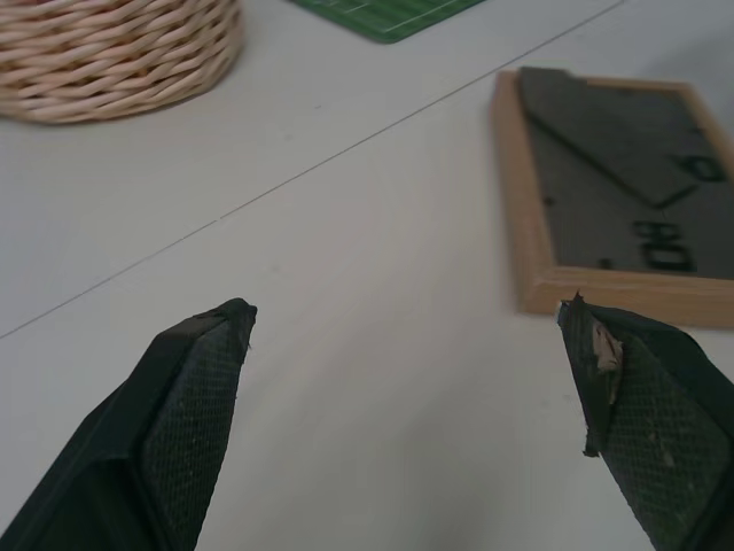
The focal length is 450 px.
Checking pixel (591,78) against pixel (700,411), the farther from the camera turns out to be pixel (591,78).
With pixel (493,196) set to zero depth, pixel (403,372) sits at -67 mm.
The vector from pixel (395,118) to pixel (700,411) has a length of 265 mm.
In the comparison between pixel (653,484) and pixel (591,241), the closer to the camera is pixel (653,484).
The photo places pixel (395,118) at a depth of 295 mm.
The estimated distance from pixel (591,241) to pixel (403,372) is 100 mm.
